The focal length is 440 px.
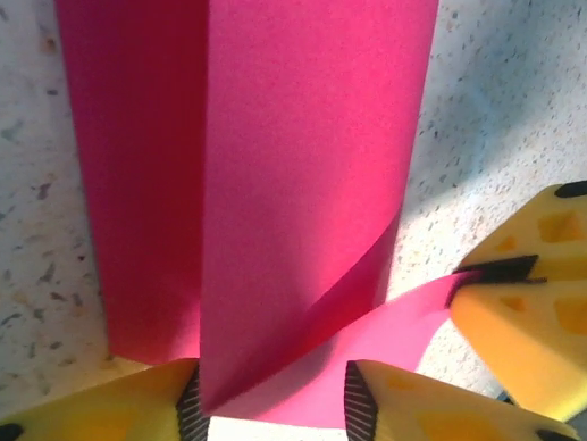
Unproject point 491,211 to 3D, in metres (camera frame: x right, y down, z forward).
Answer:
(0.091, -0.004, 0.208)

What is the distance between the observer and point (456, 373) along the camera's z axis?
26.6 cm

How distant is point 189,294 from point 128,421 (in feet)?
0.071

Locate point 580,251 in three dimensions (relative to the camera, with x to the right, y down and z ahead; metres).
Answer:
(0.076, 0.008, 0.120)

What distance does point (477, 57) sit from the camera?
0.147 m

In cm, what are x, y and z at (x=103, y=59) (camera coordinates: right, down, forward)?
(-2.6, -2.2, 6.0)

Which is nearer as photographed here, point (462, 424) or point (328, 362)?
point (462, 424)

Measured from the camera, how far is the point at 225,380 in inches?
3.26

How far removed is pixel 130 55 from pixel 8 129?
20 mm

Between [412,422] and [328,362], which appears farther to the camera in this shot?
[328,362]

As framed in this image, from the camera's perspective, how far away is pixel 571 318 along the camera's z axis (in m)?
0.112

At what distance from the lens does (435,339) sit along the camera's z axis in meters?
0.215

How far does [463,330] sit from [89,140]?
0.365ft

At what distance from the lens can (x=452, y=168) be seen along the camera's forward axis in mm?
163

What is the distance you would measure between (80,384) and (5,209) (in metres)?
0.038

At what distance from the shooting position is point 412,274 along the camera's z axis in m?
0.171

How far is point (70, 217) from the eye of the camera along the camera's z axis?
7.0 centimetres

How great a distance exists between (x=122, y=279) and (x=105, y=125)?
0.027 meters

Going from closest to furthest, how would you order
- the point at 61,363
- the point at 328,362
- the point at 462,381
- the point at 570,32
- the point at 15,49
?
1. the point at 15,49
2. the point at 61,363
3. the point at 328,362
4. the point at 570,32
5. the point at 462,381

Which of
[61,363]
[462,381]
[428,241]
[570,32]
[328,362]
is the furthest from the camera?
[462,381]

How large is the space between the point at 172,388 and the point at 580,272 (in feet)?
0.360

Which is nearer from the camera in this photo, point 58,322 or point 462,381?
point 58,322

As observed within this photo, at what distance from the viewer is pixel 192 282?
0.243ft
